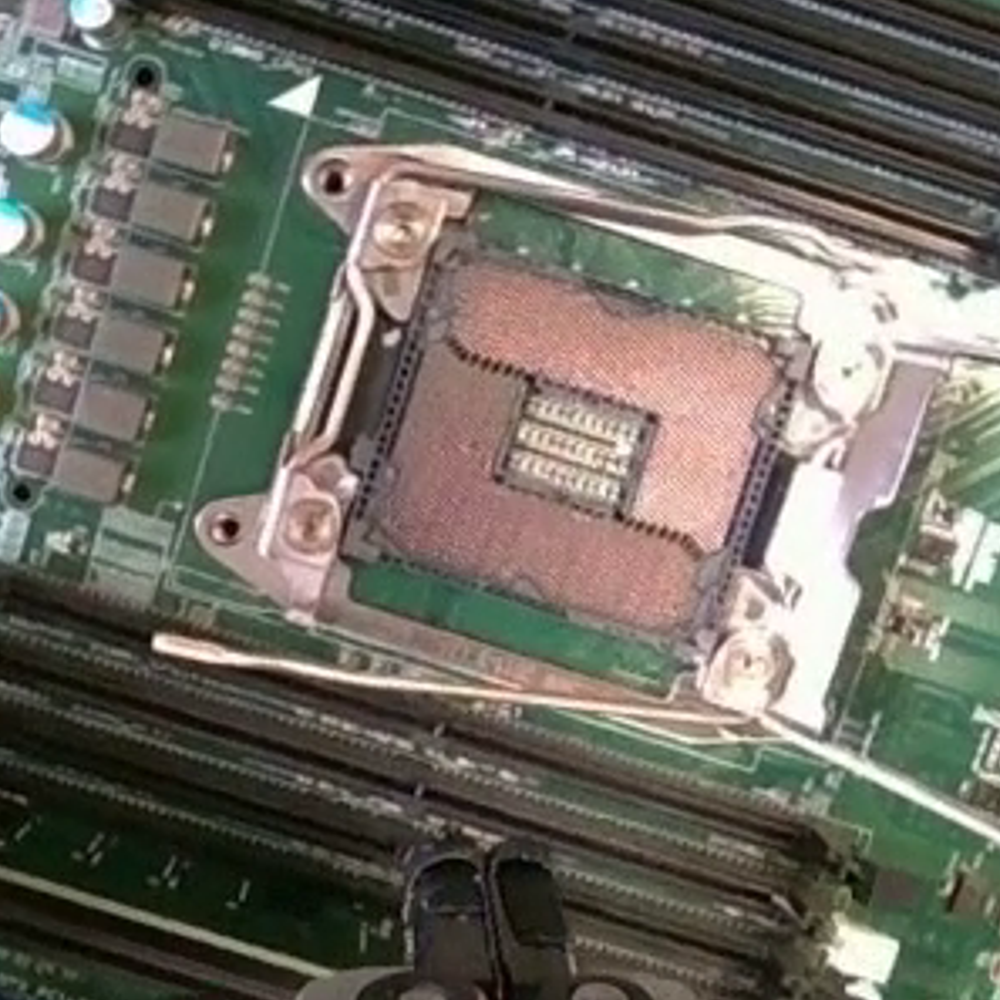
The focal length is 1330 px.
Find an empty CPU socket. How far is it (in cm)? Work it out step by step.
Pixel: (574, 436)
Endpoints: (384, 392), (760, 500)
Size in the image = sqrt((760 - 384)^2 + (500 - 392)^2) = 391 px
Actual size: about 5.9 cm
Depth = focal length * actual size / size in the image = 1330 * 5.9 / 391 = 20.1 cm
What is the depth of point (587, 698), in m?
0.195
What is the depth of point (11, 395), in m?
0.204
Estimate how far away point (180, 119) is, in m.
0.195
